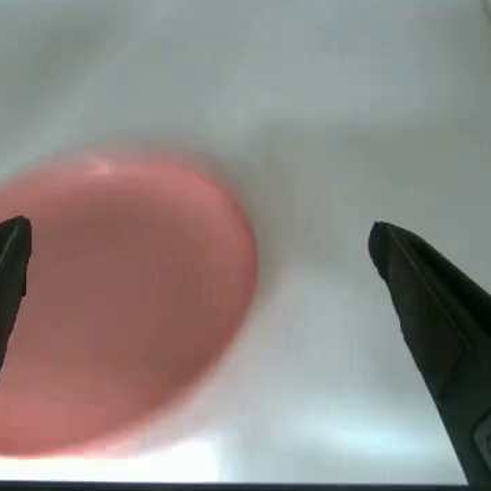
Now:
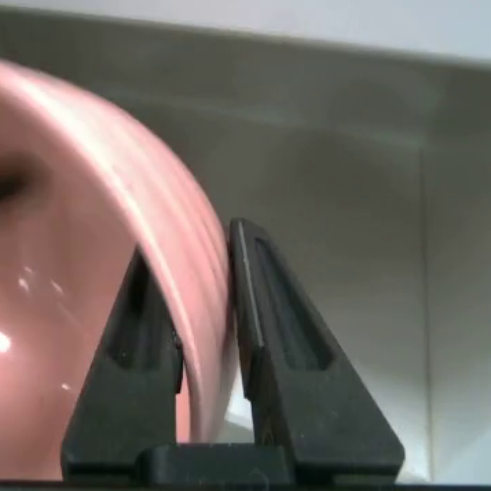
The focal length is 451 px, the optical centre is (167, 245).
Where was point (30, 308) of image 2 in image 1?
out of view
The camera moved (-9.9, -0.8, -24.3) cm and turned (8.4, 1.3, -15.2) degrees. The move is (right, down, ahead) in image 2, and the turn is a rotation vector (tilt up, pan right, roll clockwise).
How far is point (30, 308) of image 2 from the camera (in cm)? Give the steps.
Match in image 1: out of view, so can't triangulate
Estimated depth ≈ 18.7 cm
